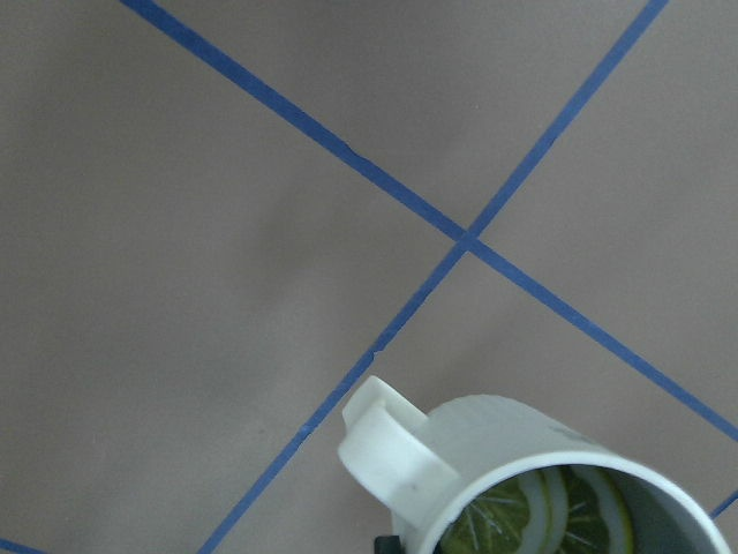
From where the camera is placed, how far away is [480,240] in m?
0.36

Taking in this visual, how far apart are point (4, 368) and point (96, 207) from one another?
5.18 inches

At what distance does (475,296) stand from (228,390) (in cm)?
18.6

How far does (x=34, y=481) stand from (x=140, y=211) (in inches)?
8.89

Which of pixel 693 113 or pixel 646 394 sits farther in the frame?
pixel 646 394

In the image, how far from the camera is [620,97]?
0.33 m

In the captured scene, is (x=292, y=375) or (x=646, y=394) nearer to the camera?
(x=292, y=375)

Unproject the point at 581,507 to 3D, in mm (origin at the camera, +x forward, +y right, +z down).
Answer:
(185, 73, 78)

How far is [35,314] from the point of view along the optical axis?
338 millimetres

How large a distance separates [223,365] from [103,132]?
0.17m

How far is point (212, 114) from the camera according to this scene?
30.5cm

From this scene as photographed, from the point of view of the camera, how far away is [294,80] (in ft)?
0.99

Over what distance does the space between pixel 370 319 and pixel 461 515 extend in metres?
0.20

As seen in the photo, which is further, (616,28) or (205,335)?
(205,335)

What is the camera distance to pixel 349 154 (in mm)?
324

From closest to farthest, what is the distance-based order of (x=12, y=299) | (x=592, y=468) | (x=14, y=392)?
(x=592, y=468)
(x=12, y=299)
(x=14, y=392)

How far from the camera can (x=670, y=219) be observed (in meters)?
0.37

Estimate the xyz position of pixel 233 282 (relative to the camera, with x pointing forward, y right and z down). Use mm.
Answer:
(347, -88, 1)

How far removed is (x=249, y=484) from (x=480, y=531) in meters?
0.28

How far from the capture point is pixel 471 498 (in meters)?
0.14

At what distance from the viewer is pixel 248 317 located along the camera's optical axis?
0.36m

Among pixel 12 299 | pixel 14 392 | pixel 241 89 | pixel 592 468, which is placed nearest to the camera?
pixel 592 468

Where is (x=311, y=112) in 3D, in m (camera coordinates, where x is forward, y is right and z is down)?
(0.311, -0.033, -0.097)
